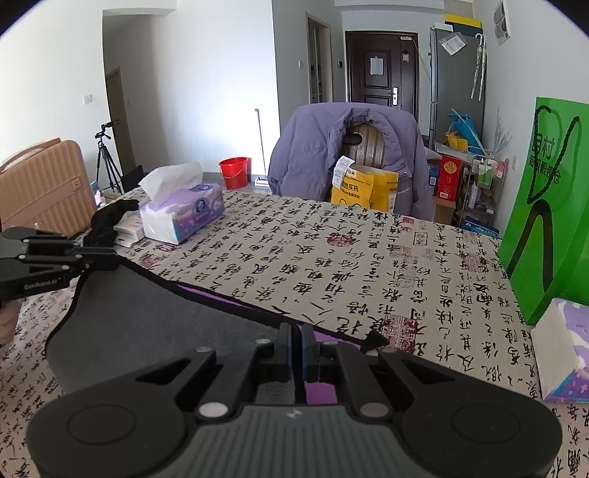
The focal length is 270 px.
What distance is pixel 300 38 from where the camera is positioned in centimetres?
229.4

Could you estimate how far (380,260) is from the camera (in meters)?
0.363

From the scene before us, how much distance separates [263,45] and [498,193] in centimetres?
240.0

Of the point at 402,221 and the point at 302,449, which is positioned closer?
the point at 302,449

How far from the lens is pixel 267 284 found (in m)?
0.334

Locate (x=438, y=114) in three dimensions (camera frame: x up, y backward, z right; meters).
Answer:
(1.482, -2.130, 1.397)

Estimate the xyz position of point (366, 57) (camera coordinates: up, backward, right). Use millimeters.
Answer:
(3293, -3323, 1116)

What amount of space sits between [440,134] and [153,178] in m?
2.745

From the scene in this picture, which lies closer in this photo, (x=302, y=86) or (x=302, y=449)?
(x=302, y=449)

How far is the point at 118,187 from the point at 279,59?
1.955m

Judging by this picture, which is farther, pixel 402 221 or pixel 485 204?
pixel 485 204

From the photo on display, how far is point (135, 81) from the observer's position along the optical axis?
275.9 cm

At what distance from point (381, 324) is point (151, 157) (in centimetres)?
419.6

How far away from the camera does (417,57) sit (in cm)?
296.5

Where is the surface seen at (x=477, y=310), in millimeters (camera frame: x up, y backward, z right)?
(-55, -270, 214)

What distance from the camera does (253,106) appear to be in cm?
243.1

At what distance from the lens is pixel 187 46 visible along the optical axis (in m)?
2.219

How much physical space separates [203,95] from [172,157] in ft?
3.497

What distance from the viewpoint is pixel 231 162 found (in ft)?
9.097

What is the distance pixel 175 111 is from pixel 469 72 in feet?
10.995

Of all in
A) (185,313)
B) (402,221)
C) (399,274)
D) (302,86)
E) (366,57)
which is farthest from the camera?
(366,57)

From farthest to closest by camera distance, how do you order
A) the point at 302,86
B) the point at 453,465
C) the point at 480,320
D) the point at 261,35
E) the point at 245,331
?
the point at 302,86, the point at 261,35, the point at 480,320, the point at 245,331, the point at 453,465

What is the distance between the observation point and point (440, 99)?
2035 mm
